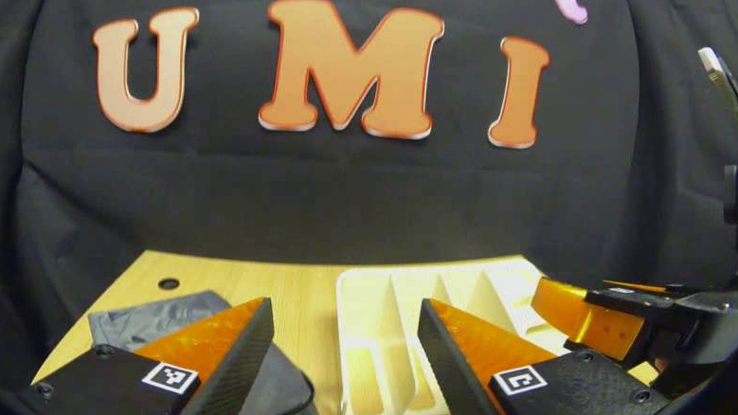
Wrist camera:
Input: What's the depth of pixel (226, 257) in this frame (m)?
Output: 0.743 m
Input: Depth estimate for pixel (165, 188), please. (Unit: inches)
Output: 24.1 in
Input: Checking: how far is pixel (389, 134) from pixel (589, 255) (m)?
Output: 0.992 m
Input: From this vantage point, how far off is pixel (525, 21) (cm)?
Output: 54.9 cm
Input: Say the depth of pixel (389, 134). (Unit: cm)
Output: 65.0 cm
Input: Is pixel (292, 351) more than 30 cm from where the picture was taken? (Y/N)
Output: Y
